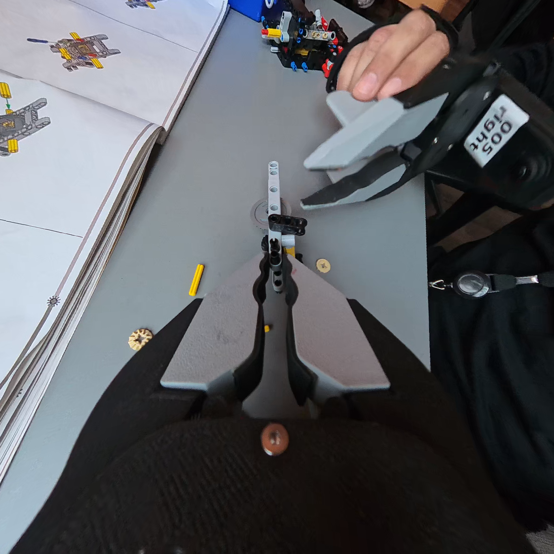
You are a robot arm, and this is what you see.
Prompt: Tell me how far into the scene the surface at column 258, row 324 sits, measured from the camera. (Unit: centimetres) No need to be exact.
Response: Approx. 8 centimetres

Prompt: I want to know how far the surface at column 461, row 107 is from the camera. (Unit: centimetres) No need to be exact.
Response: Approx. 16 centimetres

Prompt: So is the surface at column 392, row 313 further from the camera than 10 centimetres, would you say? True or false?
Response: True

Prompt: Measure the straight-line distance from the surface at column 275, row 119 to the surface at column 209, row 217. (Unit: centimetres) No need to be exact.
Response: Approx. 15 centimetres

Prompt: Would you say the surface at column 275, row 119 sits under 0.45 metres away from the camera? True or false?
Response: True

